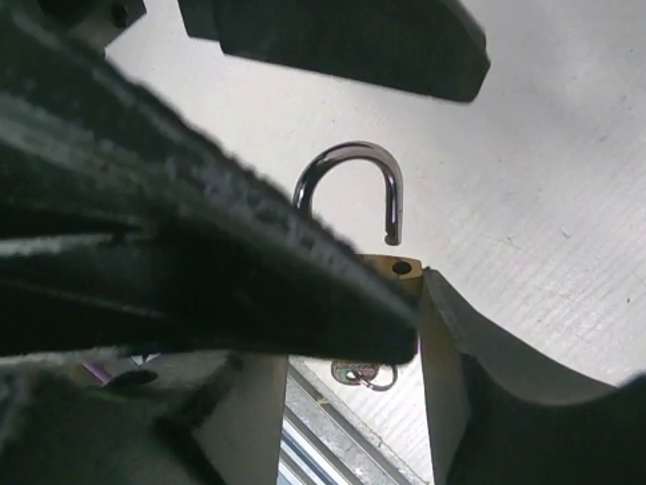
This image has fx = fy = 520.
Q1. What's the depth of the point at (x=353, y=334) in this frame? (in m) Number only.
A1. 0.068

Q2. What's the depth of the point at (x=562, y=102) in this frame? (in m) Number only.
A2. 0.214

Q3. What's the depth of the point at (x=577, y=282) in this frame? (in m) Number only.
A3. 0.233

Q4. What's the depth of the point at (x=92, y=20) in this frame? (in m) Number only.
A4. 0.119

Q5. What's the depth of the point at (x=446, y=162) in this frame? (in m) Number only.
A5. 0.248

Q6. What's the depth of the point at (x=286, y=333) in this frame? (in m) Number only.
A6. 0.070

